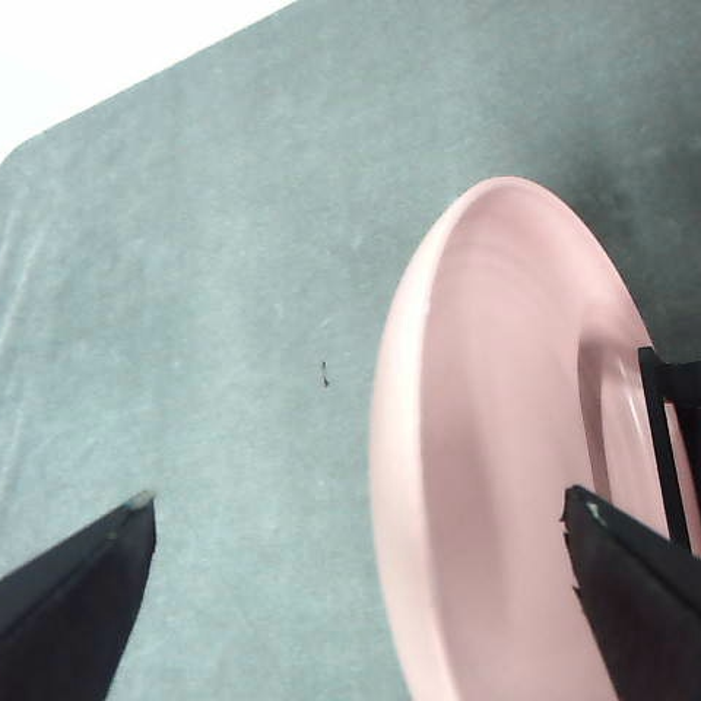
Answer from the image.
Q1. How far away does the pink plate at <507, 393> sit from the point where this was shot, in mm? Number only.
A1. 217

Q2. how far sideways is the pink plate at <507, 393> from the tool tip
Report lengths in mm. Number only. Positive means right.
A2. 47

